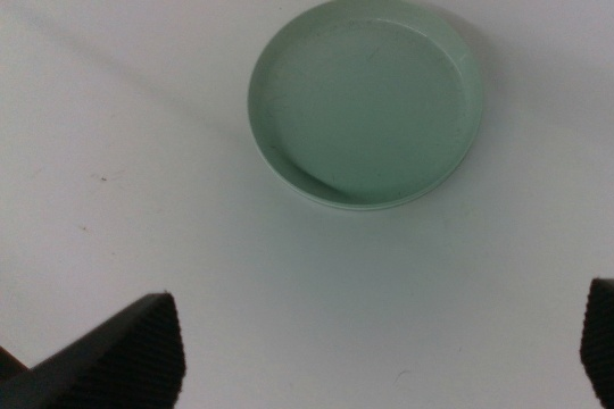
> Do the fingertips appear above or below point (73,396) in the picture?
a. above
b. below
a.
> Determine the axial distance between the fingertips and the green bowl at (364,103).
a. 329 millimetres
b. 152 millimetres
a.
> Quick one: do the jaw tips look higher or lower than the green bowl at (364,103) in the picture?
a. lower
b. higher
a.
